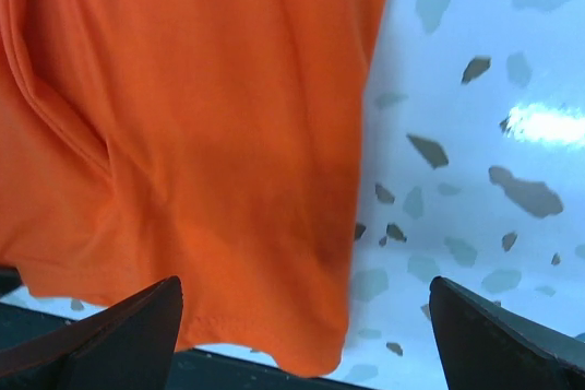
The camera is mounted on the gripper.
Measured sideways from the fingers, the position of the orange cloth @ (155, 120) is 6.1 centimetres to the left.
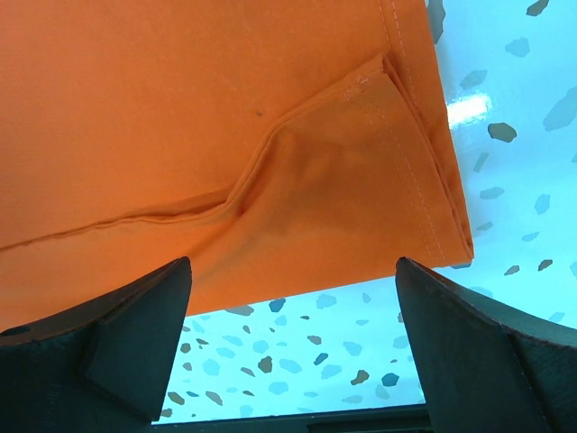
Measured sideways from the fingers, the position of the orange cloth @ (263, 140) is 1.5 centimetres to the left.
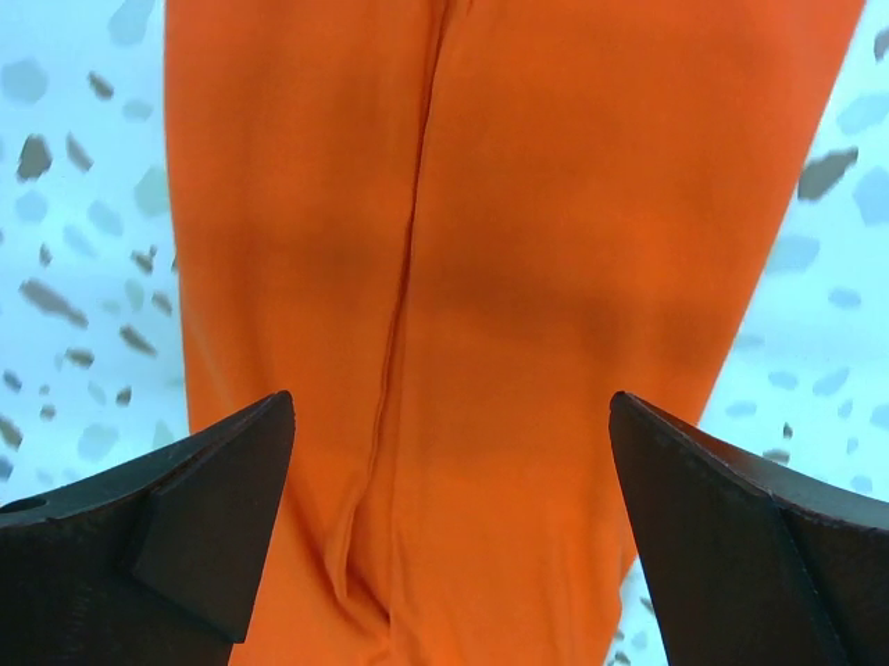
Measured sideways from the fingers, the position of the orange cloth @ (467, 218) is 0.5 centimetres to the right.
